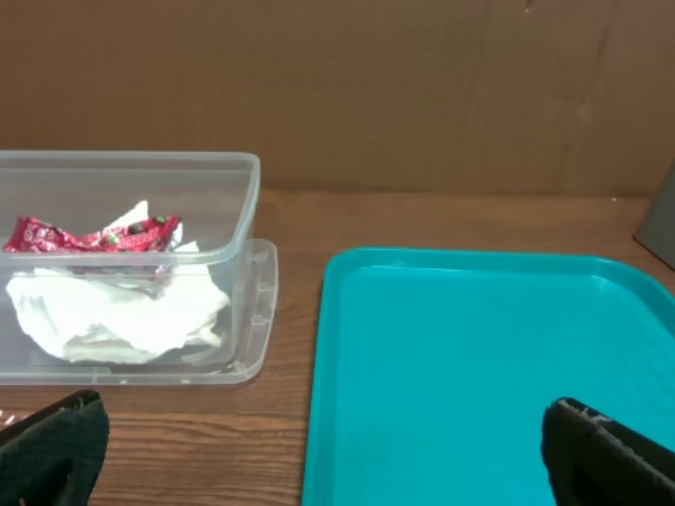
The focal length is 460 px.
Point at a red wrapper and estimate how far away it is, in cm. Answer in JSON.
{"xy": [37, 238], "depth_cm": 34.8}
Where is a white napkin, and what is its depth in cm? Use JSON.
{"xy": [93, 321], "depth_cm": 30.3}
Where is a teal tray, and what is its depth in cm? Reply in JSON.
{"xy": [464, 335], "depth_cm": 36.7}
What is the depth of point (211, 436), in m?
0.28
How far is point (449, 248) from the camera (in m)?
0.49
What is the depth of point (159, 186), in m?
0.43
